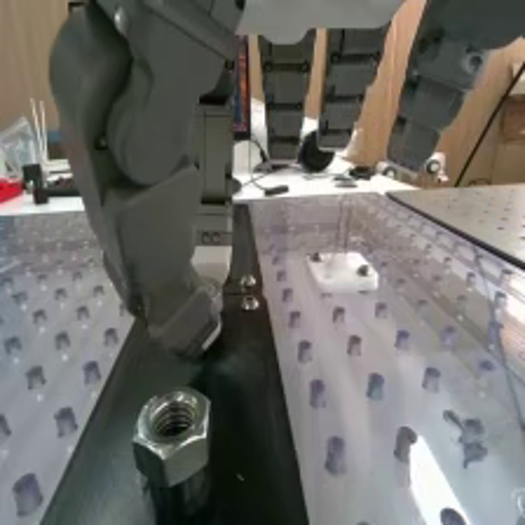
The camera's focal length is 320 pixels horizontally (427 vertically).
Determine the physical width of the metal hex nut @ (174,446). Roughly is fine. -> I'd say 0.02 meters.
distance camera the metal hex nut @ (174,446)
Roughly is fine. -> 0.08 meters or so.
